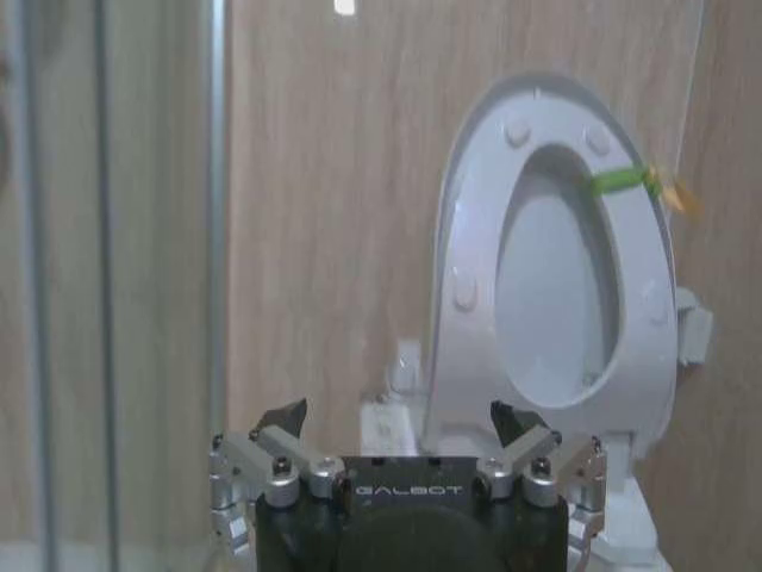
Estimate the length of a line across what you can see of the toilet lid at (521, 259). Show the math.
Real size ≈ 37.2 cm
Edge pixels: (436, 256), (672, 267)
Apparent size = √((672 - 436)² + (267 - 256)²) = 236 px
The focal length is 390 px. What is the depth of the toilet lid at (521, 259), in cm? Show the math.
Distance = focal length × real size / apparent size = 390 × 37.2 / 236 = 61.5 cm
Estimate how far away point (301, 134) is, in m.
0.859
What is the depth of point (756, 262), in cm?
75.3
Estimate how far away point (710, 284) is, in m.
0.846
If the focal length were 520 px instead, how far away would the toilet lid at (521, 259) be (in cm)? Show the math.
Distance = focal length × real size / apparent size = 520 × 37.2 / 236 = 82.0 cm
